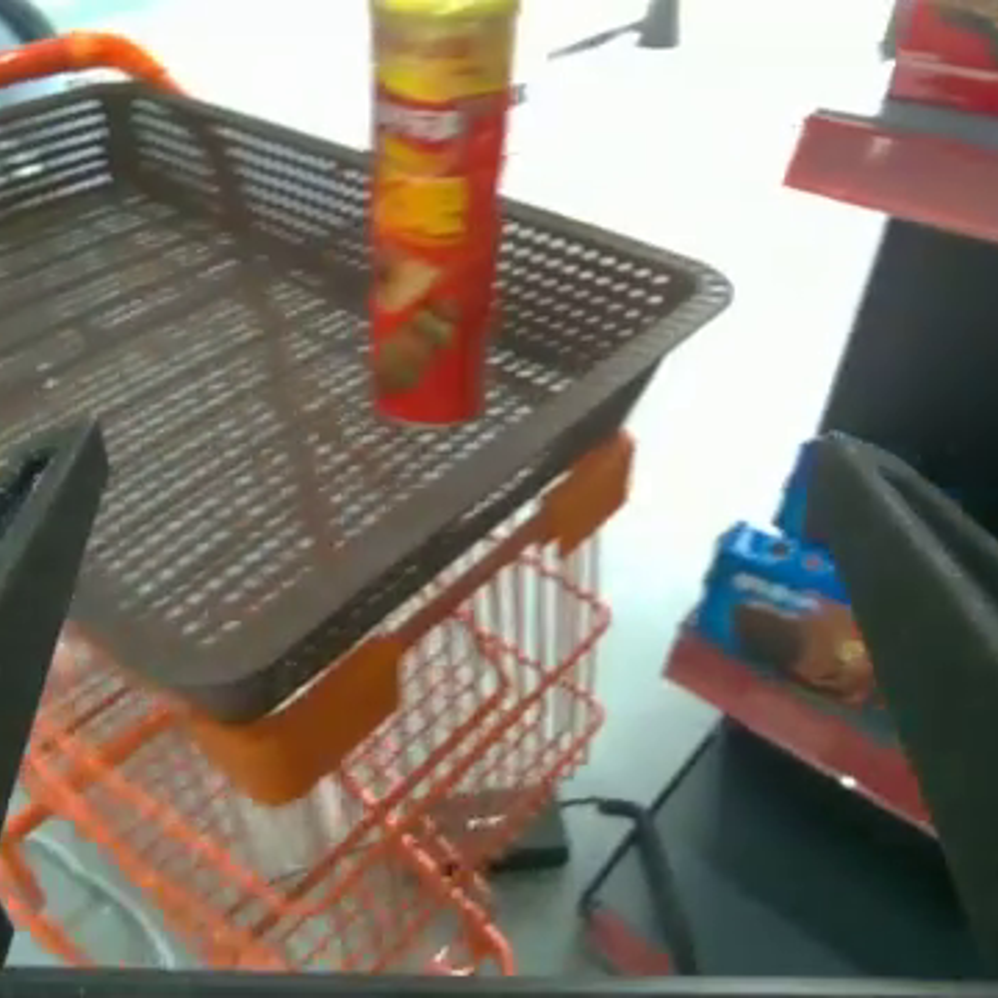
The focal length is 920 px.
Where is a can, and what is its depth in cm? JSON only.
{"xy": [442, 209], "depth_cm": 39.8}
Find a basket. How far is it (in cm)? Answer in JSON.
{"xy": [54, 361], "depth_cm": 54.9}
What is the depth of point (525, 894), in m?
0.94
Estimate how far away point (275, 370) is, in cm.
52.9
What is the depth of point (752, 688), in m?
0.73
